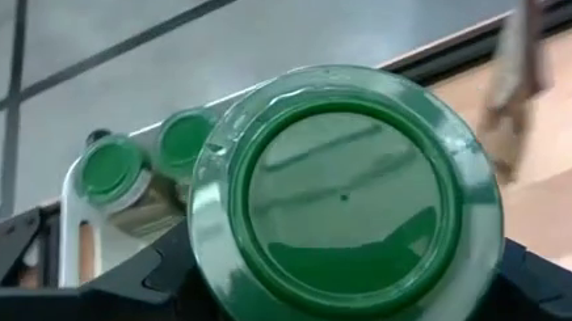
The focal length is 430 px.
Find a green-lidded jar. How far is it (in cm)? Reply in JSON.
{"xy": [347, 211], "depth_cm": 6.6}
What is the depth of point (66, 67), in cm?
184.3
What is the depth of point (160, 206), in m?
0.245
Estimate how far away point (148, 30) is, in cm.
179.3
